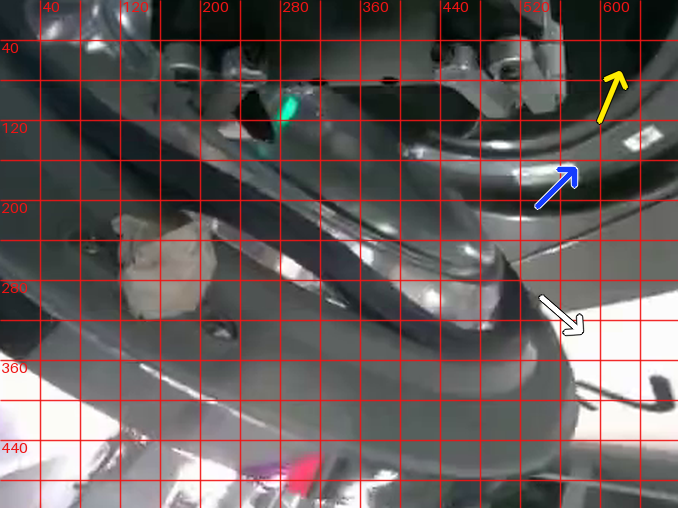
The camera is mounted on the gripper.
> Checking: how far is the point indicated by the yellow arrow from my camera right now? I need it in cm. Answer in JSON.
{"value_cm": 39.4}
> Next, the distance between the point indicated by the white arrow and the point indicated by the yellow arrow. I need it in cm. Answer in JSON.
{"value_cm": 218.9}
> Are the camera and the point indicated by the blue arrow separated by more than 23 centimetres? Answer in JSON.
{"value": true}
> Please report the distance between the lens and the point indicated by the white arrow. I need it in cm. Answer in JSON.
{"value_cm": 230.1}
